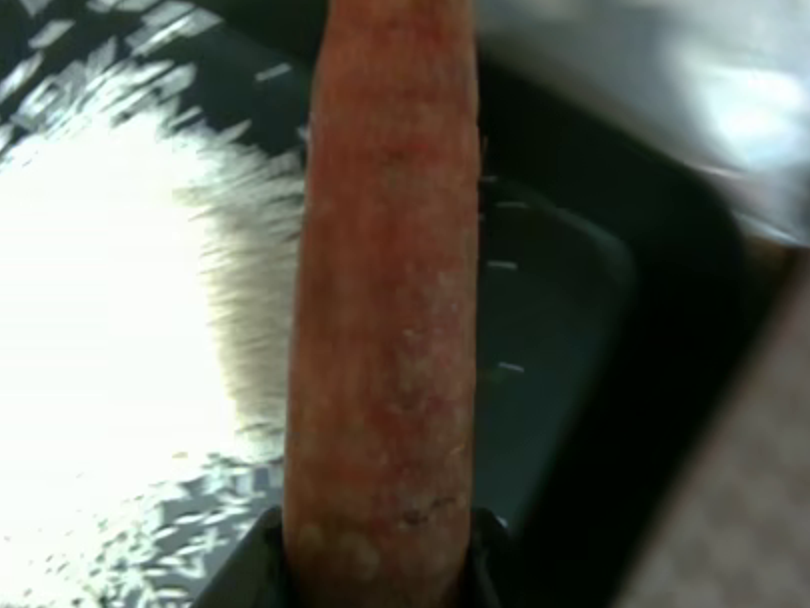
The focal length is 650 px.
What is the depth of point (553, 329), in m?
0.178
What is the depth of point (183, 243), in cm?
16.7
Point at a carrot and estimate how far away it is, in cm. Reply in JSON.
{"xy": [385, 331], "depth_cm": 7.2}
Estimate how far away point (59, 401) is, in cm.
16.5
